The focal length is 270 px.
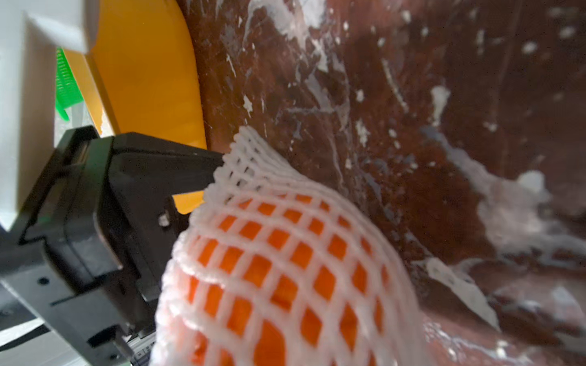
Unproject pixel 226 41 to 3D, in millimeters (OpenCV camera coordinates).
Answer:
(-37, -72, 158)

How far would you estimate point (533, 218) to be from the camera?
72 mm

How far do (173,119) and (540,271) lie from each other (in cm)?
19.7

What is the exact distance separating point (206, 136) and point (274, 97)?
111mm

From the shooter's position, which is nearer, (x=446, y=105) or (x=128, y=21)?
(x=446, y=105)

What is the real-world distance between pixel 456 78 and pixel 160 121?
167 mm

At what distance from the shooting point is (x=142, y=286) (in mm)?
124

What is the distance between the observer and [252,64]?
0.478 feet

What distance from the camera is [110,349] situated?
10.0cm

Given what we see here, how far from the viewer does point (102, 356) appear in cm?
10.0

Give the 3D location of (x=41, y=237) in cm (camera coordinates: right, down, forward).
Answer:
(-7.6, 1.6, 7.9)

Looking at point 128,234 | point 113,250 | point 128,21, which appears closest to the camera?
point 113,250

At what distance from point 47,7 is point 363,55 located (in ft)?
0.302

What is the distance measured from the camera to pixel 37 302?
0.080 m

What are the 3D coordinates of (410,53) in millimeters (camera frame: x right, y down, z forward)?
(34, -34, 83)

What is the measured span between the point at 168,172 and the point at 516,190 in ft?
0.386

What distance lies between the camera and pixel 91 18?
8.8cm

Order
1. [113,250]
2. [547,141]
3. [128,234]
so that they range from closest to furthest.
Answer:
[547,141] < [113,250] < [128,234]

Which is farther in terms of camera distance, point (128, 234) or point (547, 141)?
point (128, 234)

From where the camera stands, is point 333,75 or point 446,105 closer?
point 446,105

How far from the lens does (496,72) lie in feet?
0.227

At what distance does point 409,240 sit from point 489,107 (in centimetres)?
5.0

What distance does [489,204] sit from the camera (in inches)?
3.12
